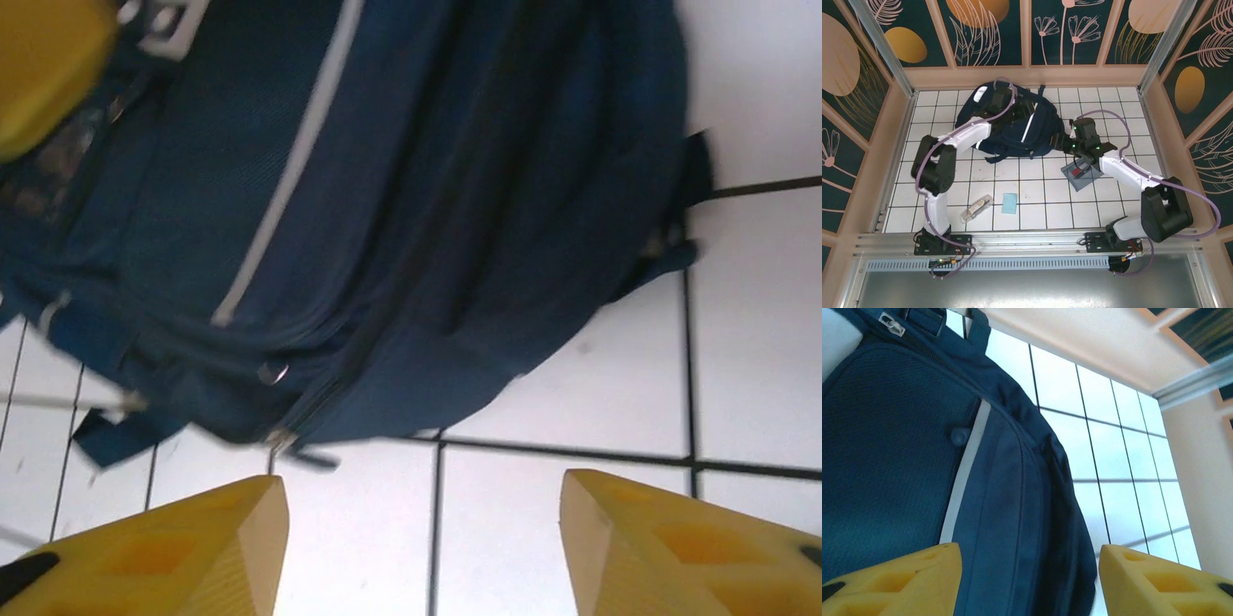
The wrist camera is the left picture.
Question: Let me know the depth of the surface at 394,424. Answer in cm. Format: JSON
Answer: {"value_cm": 21.1}

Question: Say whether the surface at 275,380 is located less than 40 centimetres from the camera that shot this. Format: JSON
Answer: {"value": true}

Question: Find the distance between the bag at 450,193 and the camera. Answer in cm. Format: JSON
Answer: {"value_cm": 17.5}

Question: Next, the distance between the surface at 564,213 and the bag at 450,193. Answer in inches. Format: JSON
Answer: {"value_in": 1.7}

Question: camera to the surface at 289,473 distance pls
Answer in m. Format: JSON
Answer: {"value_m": 0.263}

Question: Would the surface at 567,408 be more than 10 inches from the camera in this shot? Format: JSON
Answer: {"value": false}

